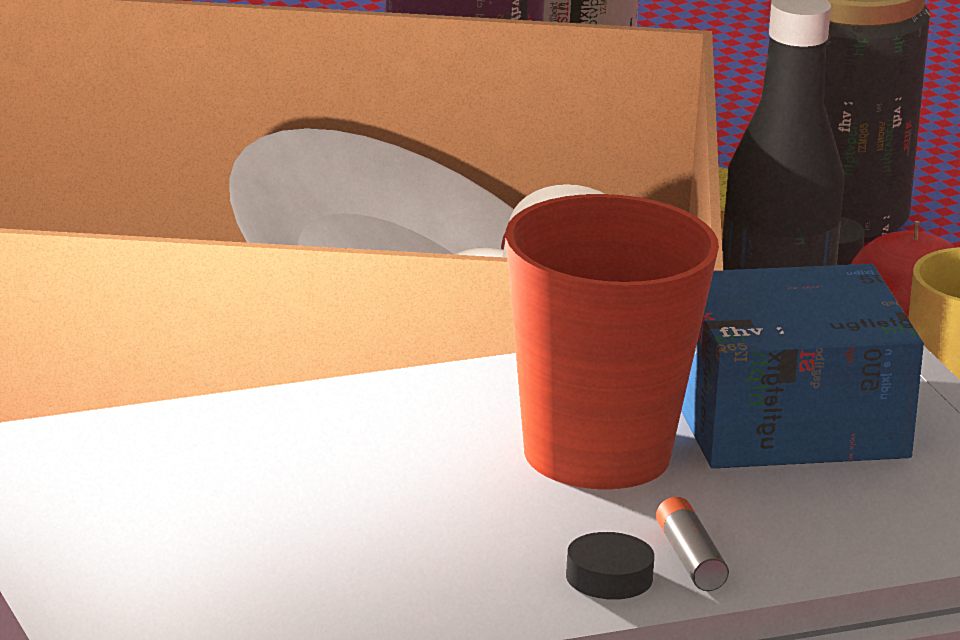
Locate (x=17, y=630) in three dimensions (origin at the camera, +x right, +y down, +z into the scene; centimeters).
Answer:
(-17.1, 11.5, 167.5)

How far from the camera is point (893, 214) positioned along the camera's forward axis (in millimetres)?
2581

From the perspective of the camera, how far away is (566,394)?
1767 mm

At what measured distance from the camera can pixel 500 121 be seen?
2431 millimetres

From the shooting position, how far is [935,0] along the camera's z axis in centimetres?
292.2

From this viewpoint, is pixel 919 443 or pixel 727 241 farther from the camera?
pixel 727 241

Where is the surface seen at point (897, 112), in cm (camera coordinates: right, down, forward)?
(23.4, -11.7, 254.9)

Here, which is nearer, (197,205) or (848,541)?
(848,541)

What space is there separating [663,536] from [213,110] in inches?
28.99

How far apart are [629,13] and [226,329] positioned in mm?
578

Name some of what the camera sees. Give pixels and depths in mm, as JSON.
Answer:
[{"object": "box", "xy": [803, 368], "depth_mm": 1795}, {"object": "cap", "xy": [610, 565], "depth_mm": 1711}]

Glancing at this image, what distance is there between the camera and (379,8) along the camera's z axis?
9.391 feet

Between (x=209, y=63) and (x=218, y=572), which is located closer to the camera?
(x=218, y=572)

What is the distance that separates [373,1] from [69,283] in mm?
754

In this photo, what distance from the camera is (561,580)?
1.721 m

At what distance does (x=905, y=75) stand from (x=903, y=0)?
1.76 inches

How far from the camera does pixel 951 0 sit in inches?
115.08

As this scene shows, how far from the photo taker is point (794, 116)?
2.297m
